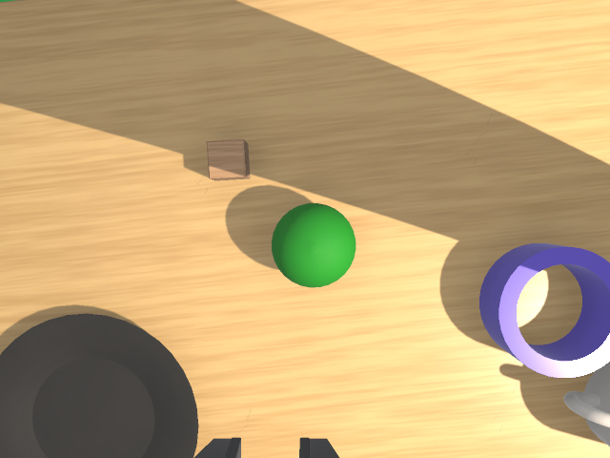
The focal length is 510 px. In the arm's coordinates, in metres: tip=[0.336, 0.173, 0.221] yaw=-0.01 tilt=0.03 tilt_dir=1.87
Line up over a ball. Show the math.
Ball: pixel (314, 245)
Spot straight below the gripper: (301, 279)
Offset right in the image ≈ 0.011 m
Offset up in the image ≈ 0.035 m
Image right, in the arm's axes = (cos(yaw), sin(yaw)) = (cos(-0.01), sin(-0.01)) = (1.000, -0.010)
Image up, in the arm's axes = (-sin(yaw), cos(yaw)) = (0.010, 1.000)
Move = offset right × image right + offset up × image up = 0.011 × (1.000, -0.010) + 0.035 × (0.010, 1.000) = (0.011, 0.035) m
Target = tip + move = (0.336, 0.173) + (0.011, 0.035) = (0.347, 0.208) m
Distance to move = √(0.011² + 0.035²) = 0.037 m
Lined up already (within 0.02 m)? 0.037 ≥ 0.02, so no
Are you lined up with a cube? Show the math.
Cube: pixel (228, 159)
Spot straight below the gripper: (301, 279)
Offset right in the image ≈ -0.059 m
Offset up in the image ≈ 0.102 m
Image right, in the arm's axes = (cos(yaw), sin(yaw)) = (cos(-0.01), sin(-0.01)) = (1.000, -0.010)
Image up, in the arm's axes = (-sin(yaw), cos(yaw)) = (0.010, 1.000)
Move = offset right × image right + offset up × image up = -0.059 × (1.000, -0.010) + 0.102 × (0.010, 1.000) = (-0.058, 0.103) m
Target = tip + move = (0.336, 0.173) + (-0.058, 0.103) = (0.278, 0.276) m
Distance to move = √((-0.058)² + 0.103²) = 0.118 m
Lined up (within 0.02 m)? 0.118 ≥ 0.02, so no
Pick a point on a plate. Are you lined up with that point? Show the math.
Plate: pixel (93, 393)
Spot straight below the gripper: (301, 279)
Offset right in the image ≈ -0.184 m
Offset up in the image ≈ -0.100 m
Image right, in the arm's axes = (cos(yaw), sin(yaw)) = (cos(-0.01), sin(-0.01)) = (1.000, -0.010)
Image up, in the arm's axes = (-sin(yaw), cos(yaw)) = (0.010, 1.000)
Move = offset right × image right + offset up × image up = -0.184 × (1.000, -0.010) + (-0.100) × (0.010, 1.000) = (-0.185, -0.098) m
Target = tip + move = (0.336, 0.173) + (-0.185, -0.098) = (0.151, 0.075) m
Distance to move = √((-0.185)² + (-0.098)²) = 0.209 m
Lined up (within 0.02 m)? 0.209 ≥ 0.02, so no
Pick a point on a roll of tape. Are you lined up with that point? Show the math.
Roll of tape: pixel (587, 330)
Spot straight below the gripper: (301, 279)
Offset right in the image ≈ 0.238 m
Offset up in the image ≈ -0.040 m
Image right, in the arm's axes = (cos(yaw), sin(yaw)) = (cos(-0.01), sin(-0.01)) = (1.000, -0.010)
Image up, in the arm's axes = (-sin(yaw), cos(yaw)) = (0.010, 1.000)
Move = offset right × image right + offset up × image up = 0.238 × (1.000, -0.010) + (-0.040) × (0.010, 1.000) = (0.238, -0.042) m
Target = tip + move = (0.336, 0.173) + (0.238, -0.042) = (0.574, 0.131) m
Distance to move = √(0.238² + (-0.042)²) = 0.242 m
Lined up (within 0.02 m)? 0.242 ≥ 0.02, so no
